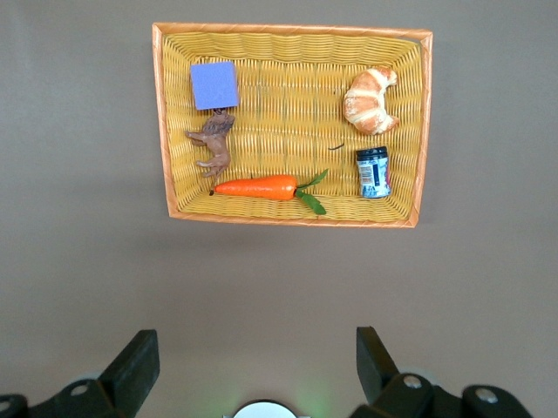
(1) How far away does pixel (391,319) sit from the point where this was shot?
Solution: About 624 mm
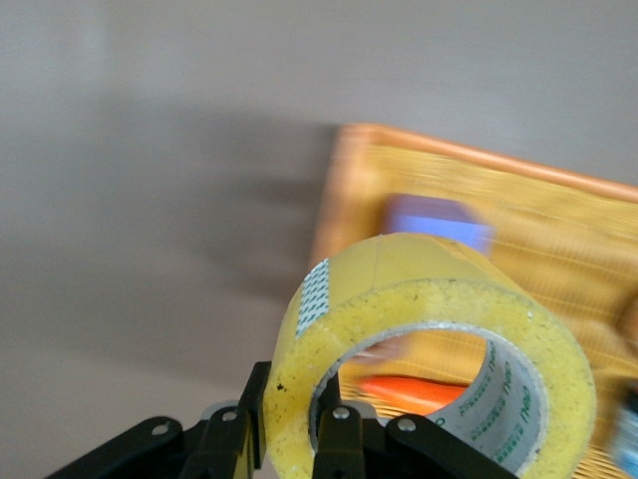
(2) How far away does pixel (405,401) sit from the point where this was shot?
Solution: About 373 mm
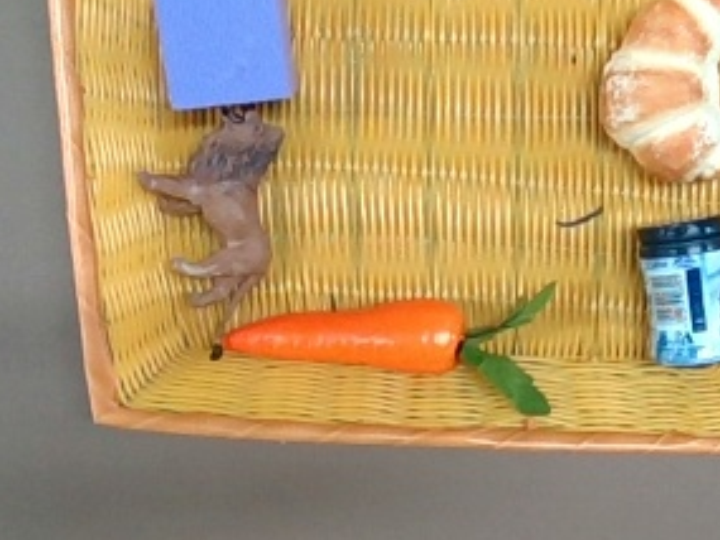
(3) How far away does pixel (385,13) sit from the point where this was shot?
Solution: About 555 mm
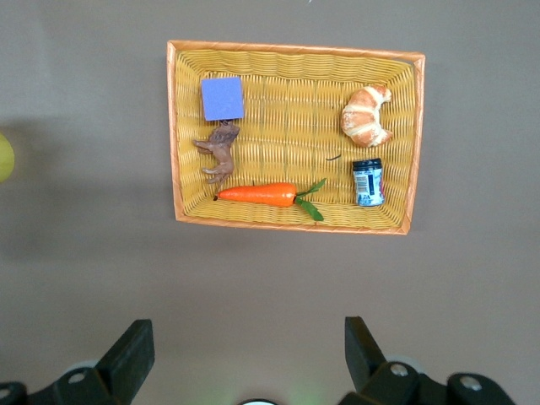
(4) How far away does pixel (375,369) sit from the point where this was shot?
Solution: About 112 mm
